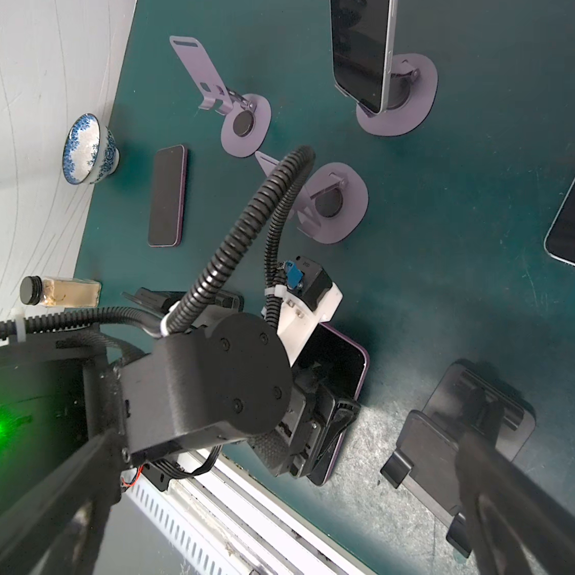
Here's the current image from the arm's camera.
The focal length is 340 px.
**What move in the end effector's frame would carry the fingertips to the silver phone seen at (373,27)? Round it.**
3 inches to the right, 5 inches up, 10 inches forward

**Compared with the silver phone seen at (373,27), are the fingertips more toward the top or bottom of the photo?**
bottom

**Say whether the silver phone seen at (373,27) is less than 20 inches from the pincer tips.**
yes

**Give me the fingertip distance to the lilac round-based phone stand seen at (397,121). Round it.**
approximately 14 inches

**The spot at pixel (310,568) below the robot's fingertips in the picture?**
yes

